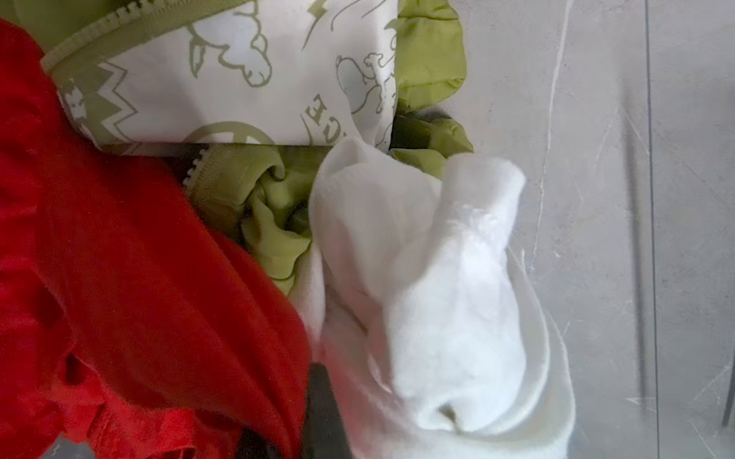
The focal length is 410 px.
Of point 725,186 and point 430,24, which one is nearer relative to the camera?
point 430,24

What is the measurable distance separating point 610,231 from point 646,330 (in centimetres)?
14.8

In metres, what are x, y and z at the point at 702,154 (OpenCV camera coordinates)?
(0.272, -0.063, 0.388)

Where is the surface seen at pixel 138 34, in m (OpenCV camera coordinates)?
(-0.069, -0.055, 0.106)

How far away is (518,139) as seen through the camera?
0.427m

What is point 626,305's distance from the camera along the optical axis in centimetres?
53.4

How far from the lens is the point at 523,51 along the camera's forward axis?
36.5 cm

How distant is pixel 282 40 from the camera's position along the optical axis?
12.9 cm

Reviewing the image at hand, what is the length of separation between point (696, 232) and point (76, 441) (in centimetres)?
51.1

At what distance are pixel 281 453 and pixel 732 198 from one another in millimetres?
465

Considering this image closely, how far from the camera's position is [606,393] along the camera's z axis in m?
0.659

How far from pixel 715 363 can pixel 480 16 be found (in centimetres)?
45.5

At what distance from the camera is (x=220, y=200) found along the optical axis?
14.3 cm

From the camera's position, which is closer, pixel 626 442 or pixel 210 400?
pixel 210 400

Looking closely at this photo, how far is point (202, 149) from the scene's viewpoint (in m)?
0.148

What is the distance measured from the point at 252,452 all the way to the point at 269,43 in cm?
10.9

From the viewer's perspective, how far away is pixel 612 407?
0.678m

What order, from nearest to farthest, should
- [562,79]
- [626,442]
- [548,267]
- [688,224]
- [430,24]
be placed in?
[430,24] < [562,79] < [688,224] < [548,267] < [626,442]

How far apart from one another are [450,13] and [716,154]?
0.818 feet

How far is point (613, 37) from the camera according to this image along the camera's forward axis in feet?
1.118

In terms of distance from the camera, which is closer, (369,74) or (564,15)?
(369,74)

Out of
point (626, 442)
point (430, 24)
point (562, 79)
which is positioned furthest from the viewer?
point (626, 442)

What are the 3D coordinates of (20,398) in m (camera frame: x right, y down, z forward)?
(-0.129, 0.059, 0.140)
